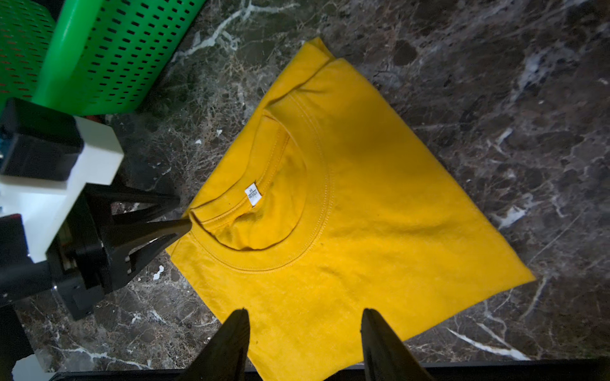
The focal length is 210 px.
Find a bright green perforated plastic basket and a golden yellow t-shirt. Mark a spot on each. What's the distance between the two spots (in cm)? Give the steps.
Bright green perforated plastic basket: at (113, 43), depth ≈ 16.7 cm
Golden yellow t-shirt: at (363, 230), depth ≈ 17.8 cm
Difference in the image plane ≈ 24.3 cm
Depth difference = 17.8 - 16.7 = 1.1 cm
Distance = sqrt(difference in the image plane^2 + depth difference^2) = sqrt(24.3^2 + 1.1^2) = 24.3 cm
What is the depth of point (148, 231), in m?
0.181
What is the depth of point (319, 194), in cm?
18.3
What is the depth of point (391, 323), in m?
0.183
